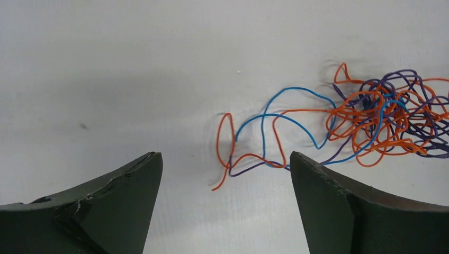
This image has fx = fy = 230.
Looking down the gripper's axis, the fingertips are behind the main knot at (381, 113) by 61 millimeters.
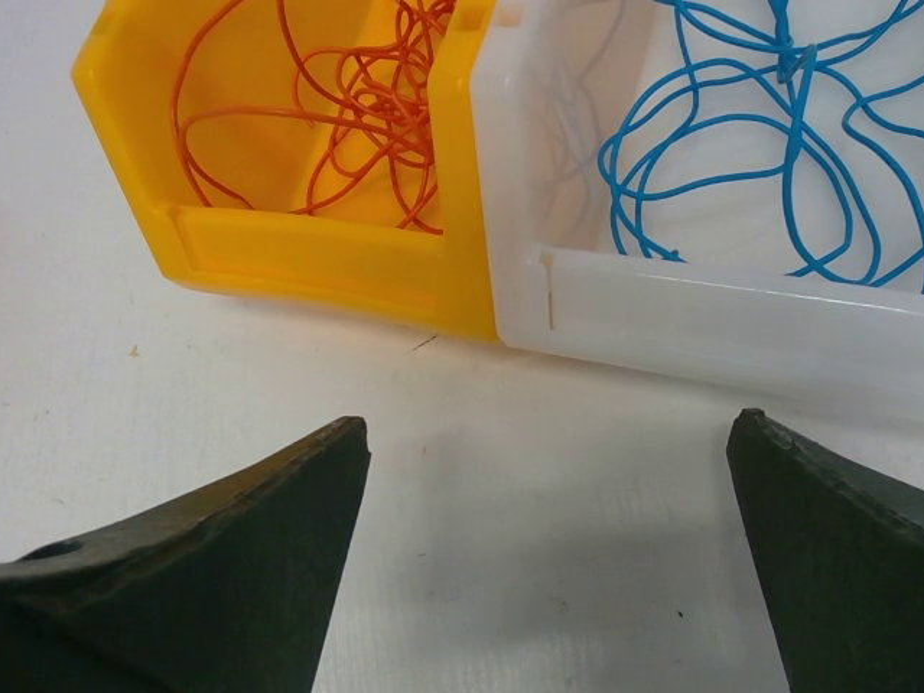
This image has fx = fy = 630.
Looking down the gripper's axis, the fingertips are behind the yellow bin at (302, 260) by 50 millimeters.
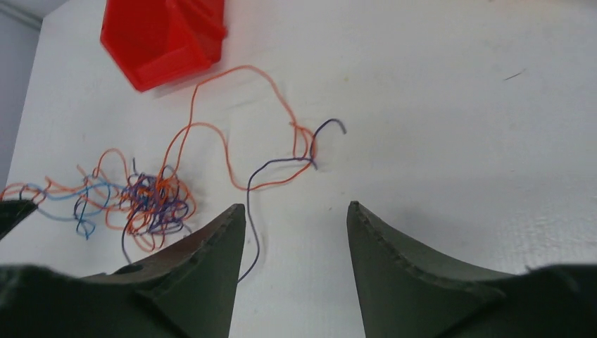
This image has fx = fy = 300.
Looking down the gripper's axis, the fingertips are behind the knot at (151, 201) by 107 millimeters.
